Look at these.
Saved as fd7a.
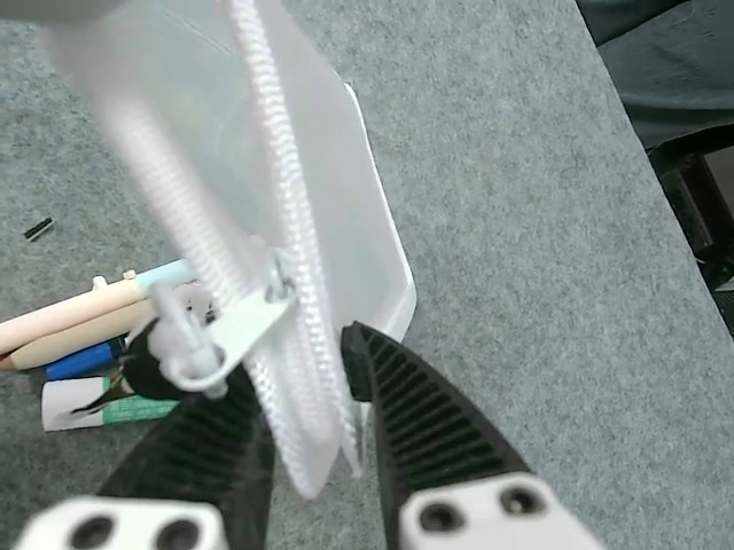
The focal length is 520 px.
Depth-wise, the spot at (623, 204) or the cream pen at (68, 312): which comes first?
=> The cream pen at (68, 312)
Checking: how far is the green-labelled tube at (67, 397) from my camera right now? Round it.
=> About 21 centimeters
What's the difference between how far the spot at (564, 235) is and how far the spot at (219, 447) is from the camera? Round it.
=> About 27 centimeters
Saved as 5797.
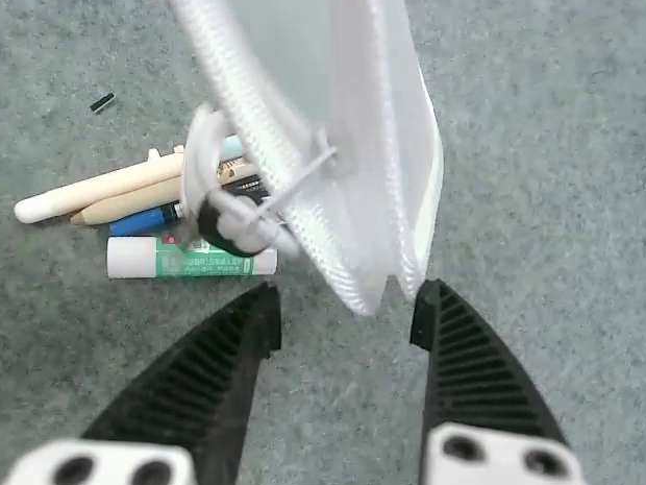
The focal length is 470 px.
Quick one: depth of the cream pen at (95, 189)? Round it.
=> About 22 centimeters
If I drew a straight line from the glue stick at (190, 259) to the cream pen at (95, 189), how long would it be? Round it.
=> About 5 centimeters
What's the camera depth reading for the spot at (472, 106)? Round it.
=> About 30 centimeters
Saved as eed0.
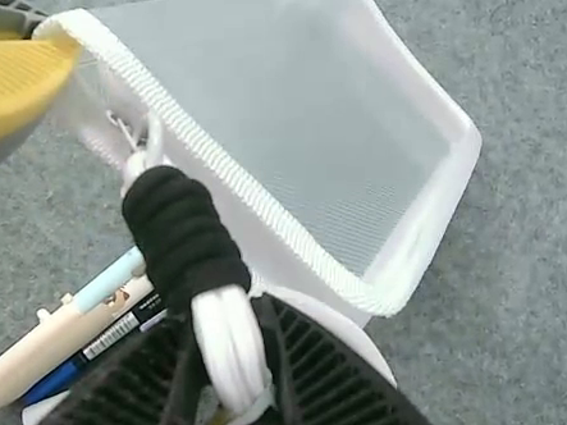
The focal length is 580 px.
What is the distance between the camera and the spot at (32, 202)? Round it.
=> About 28 centimeters
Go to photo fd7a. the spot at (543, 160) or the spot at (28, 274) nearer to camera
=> The spot at (28, 274)
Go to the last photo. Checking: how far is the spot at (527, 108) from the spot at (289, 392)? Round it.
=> About 30 centimeters
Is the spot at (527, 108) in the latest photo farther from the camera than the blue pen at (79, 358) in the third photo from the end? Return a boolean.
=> True
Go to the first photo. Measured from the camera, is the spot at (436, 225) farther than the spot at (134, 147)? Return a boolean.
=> True
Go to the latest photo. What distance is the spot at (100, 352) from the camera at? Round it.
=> About 26 centimeters
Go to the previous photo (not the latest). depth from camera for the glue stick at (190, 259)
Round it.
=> About 23 centimeters
